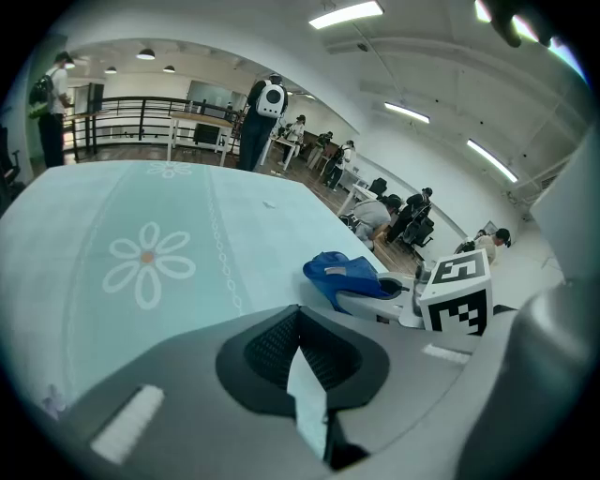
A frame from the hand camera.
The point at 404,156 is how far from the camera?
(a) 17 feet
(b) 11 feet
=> b
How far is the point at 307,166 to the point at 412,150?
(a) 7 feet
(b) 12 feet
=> b
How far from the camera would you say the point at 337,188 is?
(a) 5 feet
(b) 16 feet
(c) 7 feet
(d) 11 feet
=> b
